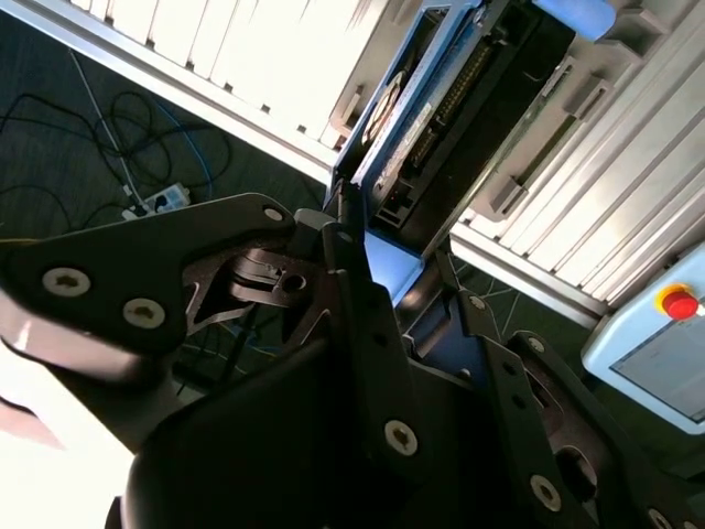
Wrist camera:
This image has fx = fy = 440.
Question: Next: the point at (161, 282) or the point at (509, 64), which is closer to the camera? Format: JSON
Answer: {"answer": "point at (161, 282)"}

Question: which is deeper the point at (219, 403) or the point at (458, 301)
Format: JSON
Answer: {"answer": "point at (458, 301)"}

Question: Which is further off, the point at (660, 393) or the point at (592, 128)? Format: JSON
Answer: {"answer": "point at (660, 393)"}

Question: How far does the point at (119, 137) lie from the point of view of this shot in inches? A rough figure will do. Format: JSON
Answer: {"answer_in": 51}

